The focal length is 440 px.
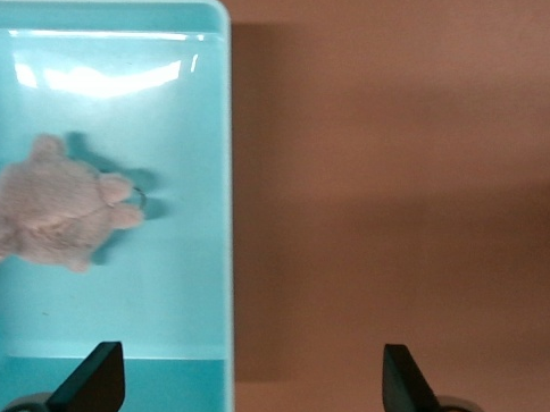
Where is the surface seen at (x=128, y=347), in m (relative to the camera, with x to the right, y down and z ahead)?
(-0.140, 0.137, 0.425)

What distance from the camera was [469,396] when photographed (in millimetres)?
446

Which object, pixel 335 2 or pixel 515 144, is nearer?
pixel 335 2

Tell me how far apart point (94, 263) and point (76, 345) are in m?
0.089

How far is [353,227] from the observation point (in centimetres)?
39.4

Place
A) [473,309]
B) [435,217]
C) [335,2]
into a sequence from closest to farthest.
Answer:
1. [335,2]
2. [435,217]
3. [473,309]

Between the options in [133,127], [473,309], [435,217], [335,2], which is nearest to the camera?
[335,2]

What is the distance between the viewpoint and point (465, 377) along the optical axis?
44.0 centimetres

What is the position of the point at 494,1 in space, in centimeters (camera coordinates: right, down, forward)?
(17.4, -16.2, 34.2)

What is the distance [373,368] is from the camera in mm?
435

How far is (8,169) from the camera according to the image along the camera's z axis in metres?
0.323

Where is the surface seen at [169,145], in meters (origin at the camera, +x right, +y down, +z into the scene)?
(-0.089, -0.051, 0.372)

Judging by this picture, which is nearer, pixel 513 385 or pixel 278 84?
pixel 278 84

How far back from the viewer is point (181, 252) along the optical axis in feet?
1.308

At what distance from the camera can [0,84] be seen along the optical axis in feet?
1.171

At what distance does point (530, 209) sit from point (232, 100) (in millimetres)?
281

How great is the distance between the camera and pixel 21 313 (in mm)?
414

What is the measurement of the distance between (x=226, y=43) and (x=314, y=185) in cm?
16.1

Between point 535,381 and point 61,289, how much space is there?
47.5cm

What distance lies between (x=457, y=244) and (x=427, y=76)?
15.4cm

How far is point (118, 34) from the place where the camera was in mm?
347

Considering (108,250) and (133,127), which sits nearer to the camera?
(133,127)

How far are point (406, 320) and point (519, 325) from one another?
0.113m
